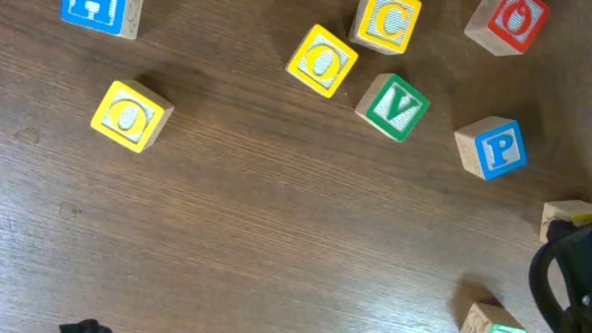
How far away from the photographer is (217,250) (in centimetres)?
29.5

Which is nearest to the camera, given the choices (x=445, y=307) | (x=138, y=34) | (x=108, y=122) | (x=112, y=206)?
(x=108, y=122)

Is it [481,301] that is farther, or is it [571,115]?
[481,301]

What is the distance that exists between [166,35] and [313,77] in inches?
3.71

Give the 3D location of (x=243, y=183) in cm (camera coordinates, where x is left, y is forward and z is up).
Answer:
(3.5, 28.6, -1.2)

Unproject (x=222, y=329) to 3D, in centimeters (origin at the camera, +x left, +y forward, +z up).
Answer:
(5.4, 30.8, -12.0)

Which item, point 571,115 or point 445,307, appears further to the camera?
point 445,307

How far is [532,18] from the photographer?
0.24m

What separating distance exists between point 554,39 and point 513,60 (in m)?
0.03

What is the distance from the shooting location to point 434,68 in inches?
10.95

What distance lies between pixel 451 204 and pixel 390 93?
0.10 metres

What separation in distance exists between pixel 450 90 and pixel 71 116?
9.58 inches

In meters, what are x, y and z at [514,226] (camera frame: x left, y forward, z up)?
(-0.164, 0.306, -0.045)

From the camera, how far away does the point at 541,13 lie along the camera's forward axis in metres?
0.24

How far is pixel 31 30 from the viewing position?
0.851 feet

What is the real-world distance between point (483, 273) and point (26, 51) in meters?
0.34

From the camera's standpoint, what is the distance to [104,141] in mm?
275

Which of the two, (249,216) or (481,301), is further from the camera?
(481,301)

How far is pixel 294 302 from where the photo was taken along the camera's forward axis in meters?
0.31

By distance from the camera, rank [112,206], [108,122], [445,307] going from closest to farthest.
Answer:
1. [108,122]
2. [112,206]
3. [445,307]

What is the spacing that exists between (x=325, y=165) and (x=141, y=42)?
0.14 m

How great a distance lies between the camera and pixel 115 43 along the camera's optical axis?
0.865ft

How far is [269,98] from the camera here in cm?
27.6
